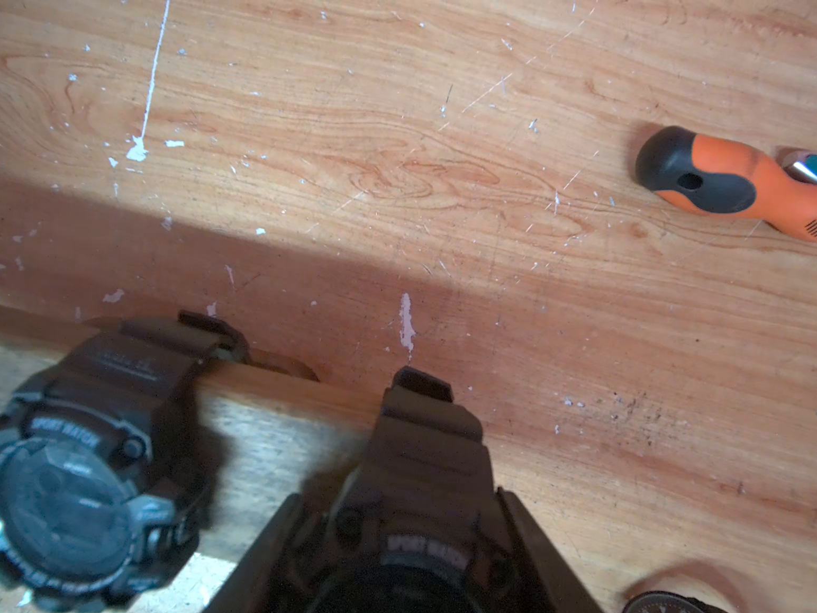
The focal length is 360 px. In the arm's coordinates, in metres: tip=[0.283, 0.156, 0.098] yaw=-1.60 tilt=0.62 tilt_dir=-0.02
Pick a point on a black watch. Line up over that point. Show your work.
Black watch: pixel (87, 479)
Going straight down, the gripper lands at: (405, 512)
Offset right in the image ≈ -0.074 m
Offset up in the image ≈ 0.010 m
Image right, in the arm's axes = (cos(yaw), sin(yaw)) = (cos(-1.60), sin(-1.60)) = (-0.029, -1.000)
Image up, in the arm's axes = (-sin(yaw), cos(yaw)) = (1.000, -0.029)
Move = offset right * image right + offset up * image up = -0.074 * (-0.029, -1.000) + 0.010 * (1.000, -0.029) = (0.012, 0.074) m
New position = tip + move = (0.283, 0.156) + (0.012, 0.074) = (0.295, 0.230) m
Distance to move = sqrt(0.012^2 + 0.074^2) = 0.075 m
Lined up to begin with (within 0.02 m)? 0.075 >= 0.02, so no
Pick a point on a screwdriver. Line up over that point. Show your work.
Screwdriver: pixel (711, 175)
Going straight down, the gripper lands at: (405, 512)
Offset right in the image ≈ 0.145 m
Offset up in the image ≈ 0.122 m
Image right, in the arm's axes = (cos(yaw), sin(yaw)) = (cos(-1.60), sin(-1.60)) = (-0.029, -1.000)
Image up, in the arm's axes = (-sin(yaw), cos(yaw)) = (1.000, -0.029)
Move = offset right * image right + offset up * image up = 0.145 * (-0.029, -1.000) + 0.122 * (1.000, -0.029) = (0.118, -0.149) m
New position = tip + move = (0.283, 0.156) + (0.118, -0.149) = (0.401, 0.007) m
Distance to move = sqrt(0.118^2 + (-0.149)^2) = 0.190 m
Lined up to begin with (within 0.02 m)? 0.190 >= 0.02, so no
